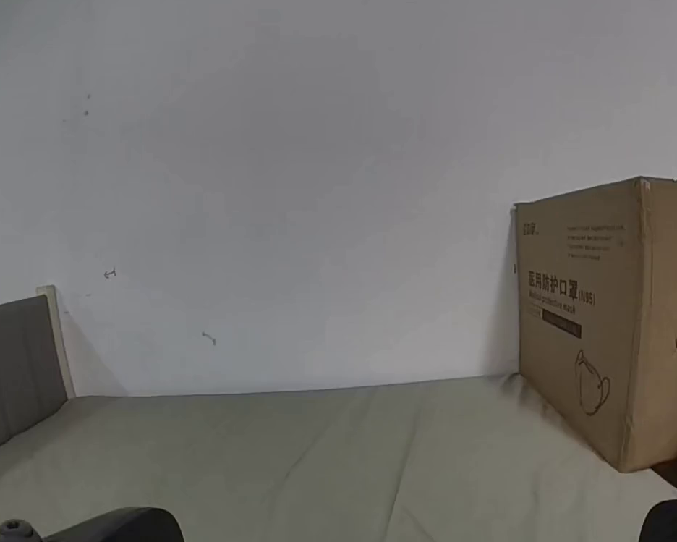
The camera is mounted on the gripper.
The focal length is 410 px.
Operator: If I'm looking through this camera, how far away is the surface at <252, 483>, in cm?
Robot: 67.4 cm.
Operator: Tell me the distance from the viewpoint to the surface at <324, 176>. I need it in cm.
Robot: About 115.0 cm.
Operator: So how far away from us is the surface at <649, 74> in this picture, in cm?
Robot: Depth: 101.1 cm.
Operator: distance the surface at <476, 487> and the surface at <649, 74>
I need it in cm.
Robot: I get 138.4 cm.
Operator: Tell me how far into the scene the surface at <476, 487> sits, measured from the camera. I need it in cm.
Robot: It's about 58.0 cm away.
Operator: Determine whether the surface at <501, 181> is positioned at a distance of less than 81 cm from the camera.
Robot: No.
